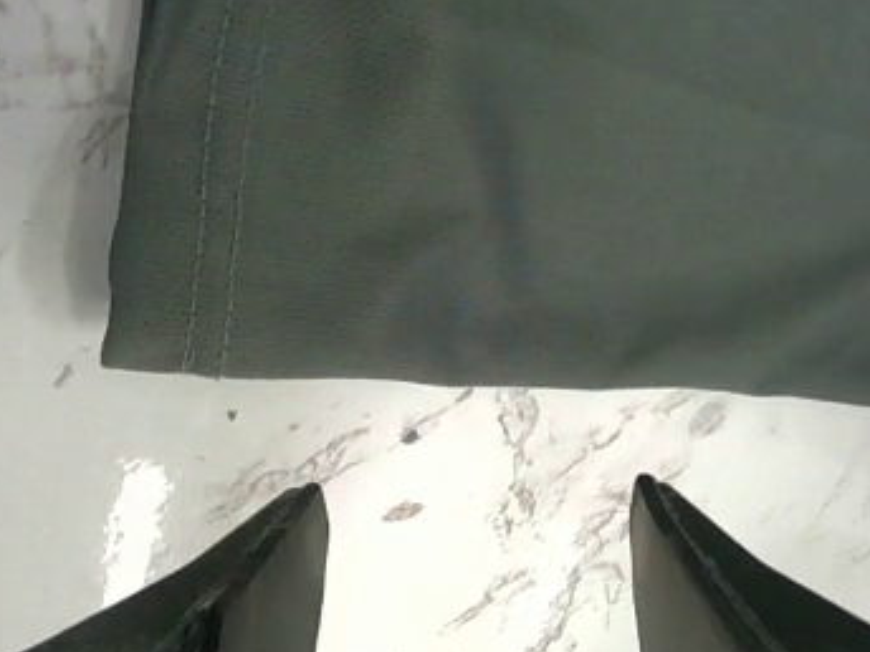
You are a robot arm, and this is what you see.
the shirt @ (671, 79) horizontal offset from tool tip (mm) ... 41 to the right
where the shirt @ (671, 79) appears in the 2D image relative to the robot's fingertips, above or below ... above
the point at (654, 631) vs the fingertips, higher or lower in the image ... lower
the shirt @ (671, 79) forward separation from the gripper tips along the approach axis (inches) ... 4
